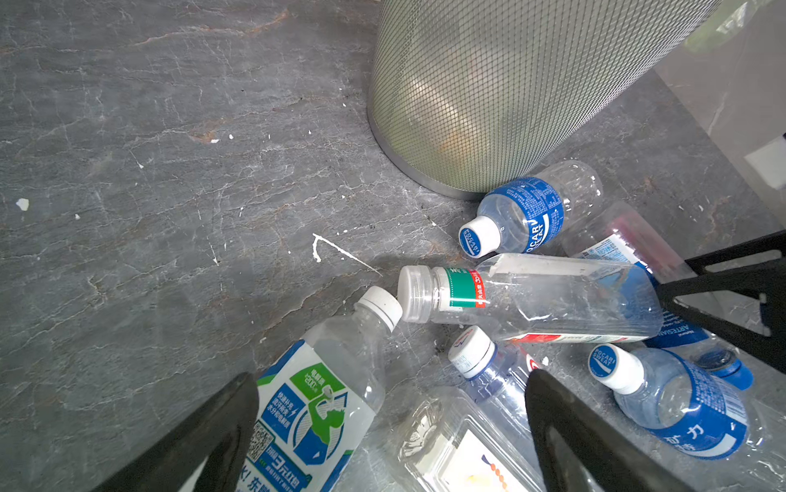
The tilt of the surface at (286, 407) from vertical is 87 degrees.
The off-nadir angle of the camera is 28 degrees.
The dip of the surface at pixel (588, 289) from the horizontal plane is 1 degree.
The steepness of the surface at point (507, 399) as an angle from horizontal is 25 degrees.
